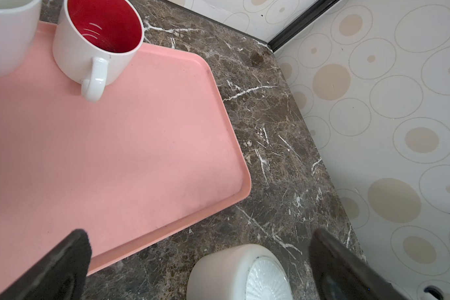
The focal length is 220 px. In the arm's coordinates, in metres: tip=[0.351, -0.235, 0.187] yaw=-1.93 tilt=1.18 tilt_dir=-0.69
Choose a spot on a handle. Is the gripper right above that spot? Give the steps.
Handle: at (92, 85)
Spot straight below the gripper: (84, 264)
Gap right in the picture: about -0.045 m, ignoring height (the point only appears right of the landing spot because of the viewpoint)
Gap up in the picture: about 0.145 m
Picture right, in the arm's axes = (cos(yaw), sin(yaw)) = (cos(-1.93), sin(-1.93)) = (-0.352, -0.936)
Picture up, in the arm's axes = (-sin(yaw), cos(yaw)) = (0.936, -0.352)
Move = gap right * picture right + gap up * picture up = -0.045 * (-0.352, -0.936) + 0.145 * (0.936, -0.352) = (0.152, -0.009) m
New position = tip + move = (0.351, -0.235) + (0.152, -0.009) = (0.503, -0.244) m
Length of the move = sqrt(0.152^2 + (-0.009)^2) = 0.152 m
Lined up (within 0.02 m)? 0.152 >= 0.02, so no
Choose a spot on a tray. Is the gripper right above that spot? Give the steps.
Tray: at (25, 163)
Spot straight below the gripper: (84, 264)
Gap right in the picture: about -0.074 m
Gap up in the picture: about 0.075 m
Picture right, in the arm's axes = (cos(yaw), sin(yaw)) = (cos(-1.93), sin(-1.93)) = (-0.352, -0.936)
Picture up, in the arm's axes = (-sin(yaw), cos(yaw)) = (0.936, -0.352)
Move = gap right * picture right + gap up * picture up = -0.074 * (-0.352, -0.936) + 0.075 * (0.936, -0.352) = (0.096, 0.043) m
New position = tip + move = (0.351, -0.235) + (0.096, 0.043) = (0.447, -0.192) m
Length of the move = sqrt(0.096^2 + 0.043^2) = 0.105 m
Lined up (within 0.02 m)? 0.105 >= 0.02, so no
